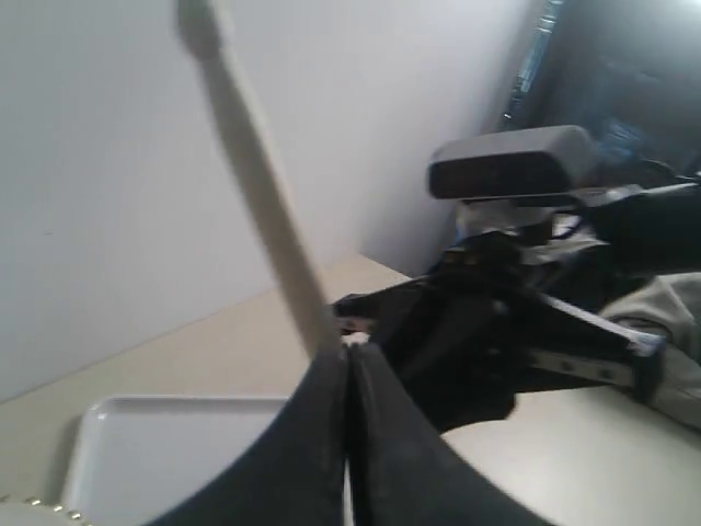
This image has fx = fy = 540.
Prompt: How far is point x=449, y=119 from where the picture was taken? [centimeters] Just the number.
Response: 120.0

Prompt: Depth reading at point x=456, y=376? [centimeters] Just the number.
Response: 21.1

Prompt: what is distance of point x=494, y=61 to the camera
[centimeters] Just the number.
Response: 130.7

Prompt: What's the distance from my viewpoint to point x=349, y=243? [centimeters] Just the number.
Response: 102.3

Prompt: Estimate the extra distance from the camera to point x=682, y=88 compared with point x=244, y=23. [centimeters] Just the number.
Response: 166.9

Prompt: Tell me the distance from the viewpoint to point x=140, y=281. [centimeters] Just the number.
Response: 60.0

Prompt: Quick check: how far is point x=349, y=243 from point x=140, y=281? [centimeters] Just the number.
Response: 48.5

